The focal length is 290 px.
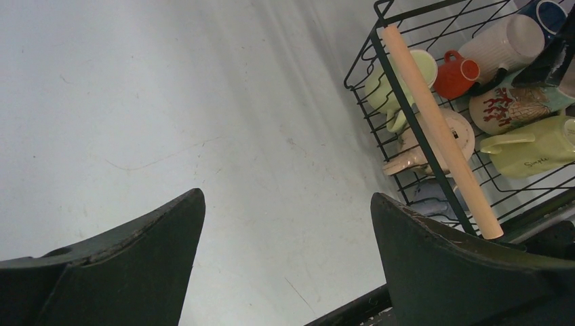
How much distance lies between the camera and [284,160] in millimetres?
471

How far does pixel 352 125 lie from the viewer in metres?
0.506

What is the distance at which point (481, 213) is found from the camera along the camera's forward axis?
29.4 centimetres

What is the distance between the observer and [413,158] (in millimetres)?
419

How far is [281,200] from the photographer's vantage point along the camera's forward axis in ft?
1.499

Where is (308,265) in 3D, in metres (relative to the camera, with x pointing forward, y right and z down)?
(0.445, 0.030, 0.155)

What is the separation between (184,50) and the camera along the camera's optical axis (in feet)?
1.568

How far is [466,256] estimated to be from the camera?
0.230 ft

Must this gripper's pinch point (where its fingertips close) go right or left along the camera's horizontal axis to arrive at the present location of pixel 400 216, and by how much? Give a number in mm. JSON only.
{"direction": "right", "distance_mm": 43}

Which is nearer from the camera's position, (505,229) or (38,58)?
(38,58)

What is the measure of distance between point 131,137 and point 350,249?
1.243ft

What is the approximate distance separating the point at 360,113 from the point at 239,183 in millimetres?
244

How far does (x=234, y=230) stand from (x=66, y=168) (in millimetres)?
253

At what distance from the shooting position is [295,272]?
1.440 feet

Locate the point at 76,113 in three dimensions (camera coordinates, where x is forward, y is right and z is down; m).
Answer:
(0.427, -0.315, -0.074)

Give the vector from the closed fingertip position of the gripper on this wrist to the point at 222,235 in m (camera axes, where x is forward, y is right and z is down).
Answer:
(0.281, -0.097, 0.087)

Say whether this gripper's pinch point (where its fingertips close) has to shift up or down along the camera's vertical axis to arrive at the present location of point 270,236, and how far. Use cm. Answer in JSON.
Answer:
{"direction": "down", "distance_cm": 9.1}

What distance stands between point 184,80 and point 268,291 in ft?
1.155

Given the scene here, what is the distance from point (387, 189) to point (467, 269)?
1.456 feet

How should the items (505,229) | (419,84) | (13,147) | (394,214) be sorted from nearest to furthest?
(394,214) < (419,84) < (13,147) < (505,229)

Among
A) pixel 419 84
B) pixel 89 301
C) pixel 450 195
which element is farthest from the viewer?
pixel 450 195

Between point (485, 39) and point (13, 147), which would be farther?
point (485, 39)

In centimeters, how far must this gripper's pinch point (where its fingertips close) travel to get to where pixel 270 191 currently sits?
31.0

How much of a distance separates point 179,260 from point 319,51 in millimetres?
484

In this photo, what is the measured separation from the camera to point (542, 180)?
55.3cm

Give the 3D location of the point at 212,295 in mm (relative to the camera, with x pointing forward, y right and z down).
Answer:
(412, -109, 186)

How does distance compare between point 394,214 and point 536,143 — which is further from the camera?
point 536,143
